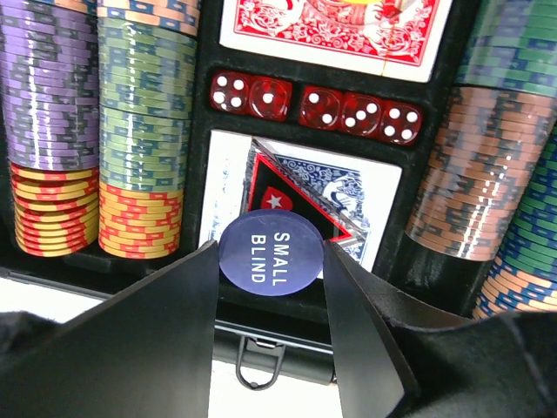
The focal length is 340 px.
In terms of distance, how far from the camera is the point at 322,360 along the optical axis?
20.6cm

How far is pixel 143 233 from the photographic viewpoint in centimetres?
15.9

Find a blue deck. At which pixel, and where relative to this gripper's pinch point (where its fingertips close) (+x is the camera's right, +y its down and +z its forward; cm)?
(348, 187), offset (3.6, -2.8, 1.0)

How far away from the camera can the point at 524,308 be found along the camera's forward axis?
0.15m

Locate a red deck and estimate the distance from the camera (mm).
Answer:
(331, 26), 139 mm

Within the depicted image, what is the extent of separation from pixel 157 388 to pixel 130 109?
0.11 metres

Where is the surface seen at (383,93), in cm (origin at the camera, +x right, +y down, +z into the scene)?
(4.7, -5.1, 14.9)

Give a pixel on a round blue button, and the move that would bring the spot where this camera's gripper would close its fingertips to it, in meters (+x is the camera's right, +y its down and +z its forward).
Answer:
[271, 248], offset (0.000, -0.001, 0.000)

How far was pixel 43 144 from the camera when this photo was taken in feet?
0.49

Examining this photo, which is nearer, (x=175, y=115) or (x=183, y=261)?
(x=183, y=261)

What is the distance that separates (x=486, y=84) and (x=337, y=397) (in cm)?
21.2

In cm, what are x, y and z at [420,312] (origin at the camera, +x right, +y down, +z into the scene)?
(3.1, 2.2, 7.3)

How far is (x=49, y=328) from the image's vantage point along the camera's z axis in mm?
41

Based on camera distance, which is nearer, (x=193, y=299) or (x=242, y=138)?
(x=193, y=299)

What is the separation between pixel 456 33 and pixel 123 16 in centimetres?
13.0

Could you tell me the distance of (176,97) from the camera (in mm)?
144

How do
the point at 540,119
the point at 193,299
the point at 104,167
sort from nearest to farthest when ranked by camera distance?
1. the point at 193,299
2. the point at 540,119
3. the point at 104,167

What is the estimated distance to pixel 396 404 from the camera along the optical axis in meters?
0.07

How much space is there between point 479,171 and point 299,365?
0.15 metres

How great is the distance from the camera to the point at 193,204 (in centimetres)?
17.3
